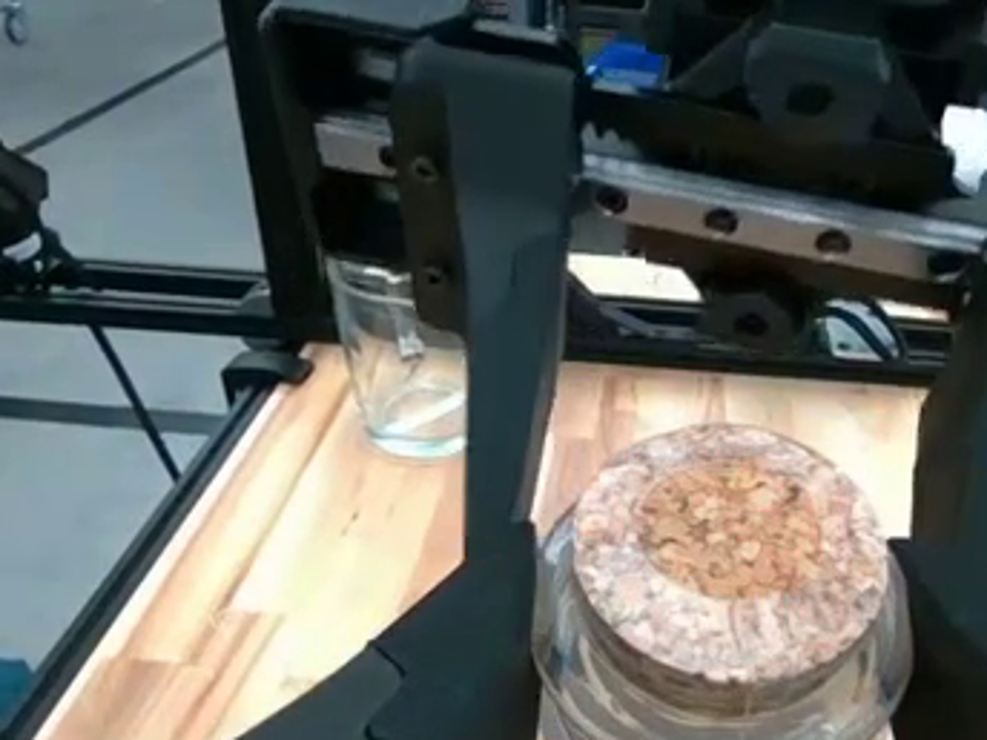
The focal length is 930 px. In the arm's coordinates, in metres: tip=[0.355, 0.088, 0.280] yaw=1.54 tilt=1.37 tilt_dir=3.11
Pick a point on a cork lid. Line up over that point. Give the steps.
Cork lid: pixel (730, 560)
Spot straight below the gripper: (716, 576)
Error right in the picture ~ -0.001 m
Error up in the picture ~ -0.015 m
Picture right, in the arm's axes = (cos(yaw), sin(yaw)) = (cos(1.54), sin(1.54)) = (0.031, 1.000)
Picture up, in the arm's axes = (-sin(yaw), cos(yaw)) = (-1.000, 0.031)
Move = error right * picture right + error up * picture up = -0.001 * (0.031, 1.000) + (-0.015) * (-1.000, 0.031) = (0.015, -0.001) m
Target = tip + move = (0.355, 0.088) + (0.015, -0.001) = (0.370, 0.087) m
Length of the move = sqrt(0.015**2 + (-0.001)**2) = 0.015 m
Already lined up (within 0.02 m)? 0.015 < 0.02, so yes
